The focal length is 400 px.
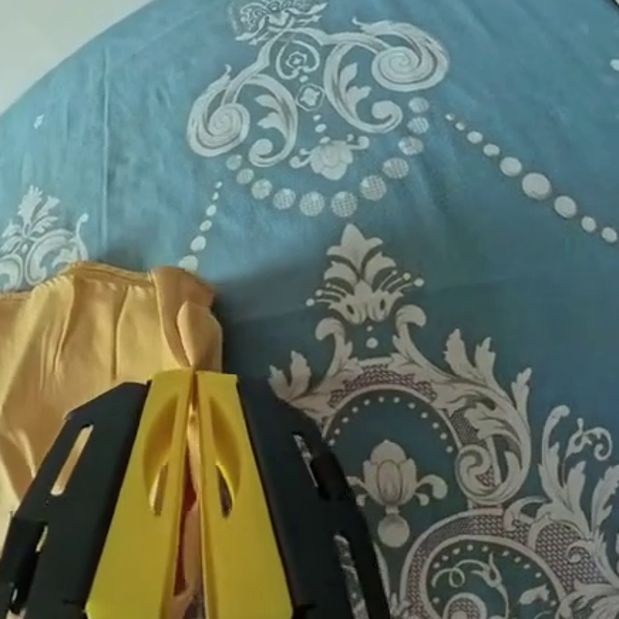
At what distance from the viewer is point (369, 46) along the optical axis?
1.165ft

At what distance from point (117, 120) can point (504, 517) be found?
559 mm

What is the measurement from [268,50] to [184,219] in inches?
8.43

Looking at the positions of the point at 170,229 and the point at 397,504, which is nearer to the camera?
the point at 397,504

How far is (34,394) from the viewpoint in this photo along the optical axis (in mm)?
324

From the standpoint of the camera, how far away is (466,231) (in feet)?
0.91

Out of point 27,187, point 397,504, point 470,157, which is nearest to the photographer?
point 397,504

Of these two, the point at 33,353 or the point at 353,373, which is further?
the point at 33,353

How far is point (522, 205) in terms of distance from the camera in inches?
10.68

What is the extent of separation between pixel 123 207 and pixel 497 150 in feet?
1.18

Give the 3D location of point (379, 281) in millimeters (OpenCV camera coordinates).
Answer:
(49, -20, 286)

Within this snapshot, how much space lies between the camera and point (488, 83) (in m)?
0.31

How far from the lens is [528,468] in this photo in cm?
21.9

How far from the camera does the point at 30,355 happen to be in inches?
13.33

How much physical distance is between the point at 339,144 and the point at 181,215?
15.7 centimetres

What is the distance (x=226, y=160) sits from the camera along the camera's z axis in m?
0.37

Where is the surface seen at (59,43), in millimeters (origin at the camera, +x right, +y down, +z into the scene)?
(-386, -493, 537)

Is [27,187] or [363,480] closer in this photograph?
[363,480]

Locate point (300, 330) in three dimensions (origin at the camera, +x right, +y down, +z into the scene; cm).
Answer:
(-0.6, 1.5, 29.2)

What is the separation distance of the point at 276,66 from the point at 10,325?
426mm

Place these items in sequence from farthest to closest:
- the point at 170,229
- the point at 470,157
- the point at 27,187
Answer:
the point at 27,187 → the point at 170,229 → the point at 470,157

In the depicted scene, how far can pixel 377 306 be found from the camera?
11.03 inches
